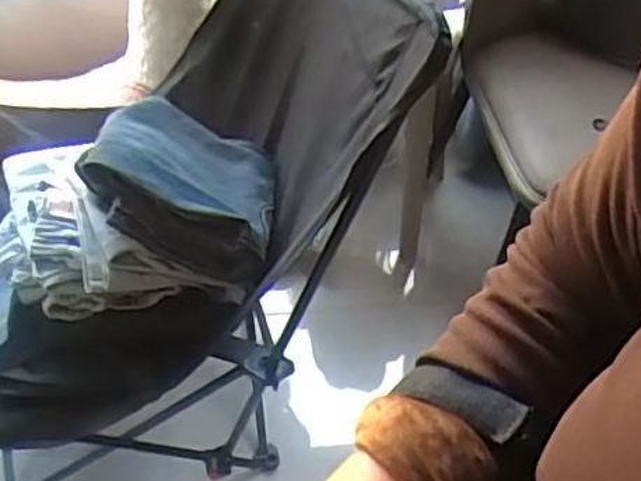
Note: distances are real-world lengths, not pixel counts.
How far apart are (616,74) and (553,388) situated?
99.8 centimetres

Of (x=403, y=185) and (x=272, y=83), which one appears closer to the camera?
(x=272, y=83)

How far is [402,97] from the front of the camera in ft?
2.262

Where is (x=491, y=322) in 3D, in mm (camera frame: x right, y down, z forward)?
(81, 39, 377)

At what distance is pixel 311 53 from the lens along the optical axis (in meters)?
0.983

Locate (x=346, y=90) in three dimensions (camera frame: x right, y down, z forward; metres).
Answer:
(0.028, -0.166, 0.872)

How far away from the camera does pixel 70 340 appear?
983 millimetres

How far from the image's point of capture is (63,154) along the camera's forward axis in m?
1.043

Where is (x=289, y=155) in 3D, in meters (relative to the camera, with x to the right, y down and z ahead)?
(-0.043, -0.113, 1.056)

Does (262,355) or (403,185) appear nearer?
(262,355)

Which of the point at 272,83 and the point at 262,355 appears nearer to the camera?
the point at 262,355

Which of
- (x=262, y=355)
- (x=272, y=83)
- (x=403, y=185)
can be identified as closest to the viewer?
(x=262, y=355)

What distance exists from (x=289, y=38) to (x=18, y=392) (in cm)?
61.1

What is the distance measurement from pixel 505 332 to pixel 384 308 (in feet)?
3.756

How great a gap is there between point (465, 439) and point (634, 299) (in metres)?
0.092

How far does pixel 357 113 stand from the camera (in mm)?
850

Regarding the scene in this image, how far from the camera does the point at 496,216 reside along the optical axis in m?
1.747

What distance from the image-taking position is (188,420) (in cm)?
125.8

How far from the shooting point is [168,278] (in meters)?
0.948

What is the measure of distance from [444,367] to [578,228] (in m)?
0.087

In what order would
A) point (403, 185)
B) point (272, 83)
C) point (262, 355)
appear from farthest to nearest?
point (403, 185) > point (272, 83) > point (262, 355)

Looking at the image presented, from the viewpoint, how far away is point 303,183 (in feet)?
3.352

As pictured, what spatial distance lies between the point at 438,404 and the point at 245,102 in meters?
0.958
